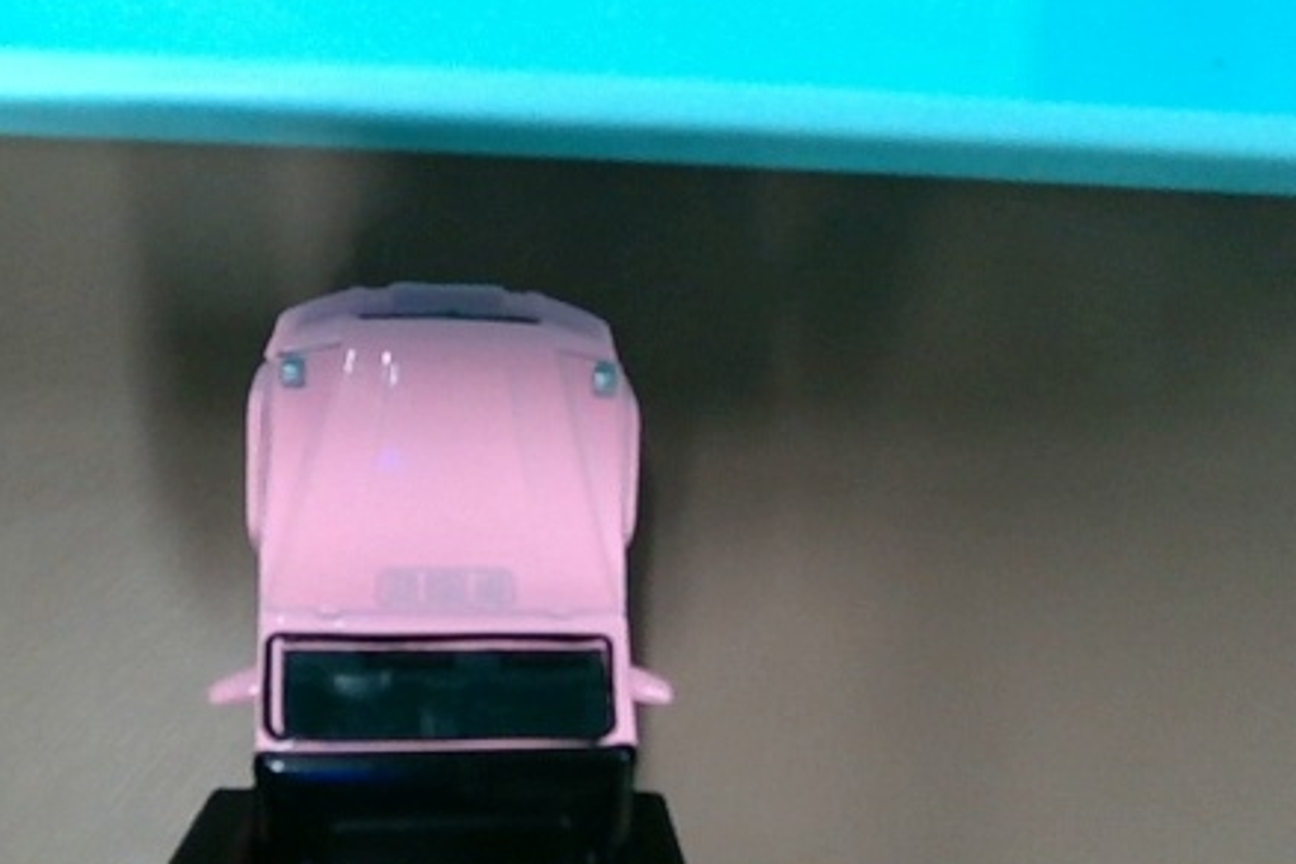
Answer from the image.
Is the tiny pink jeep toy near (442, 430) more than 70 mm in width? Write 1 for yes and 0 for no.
0

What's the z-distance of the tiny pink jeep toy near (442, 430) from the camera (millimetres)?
151 mm.

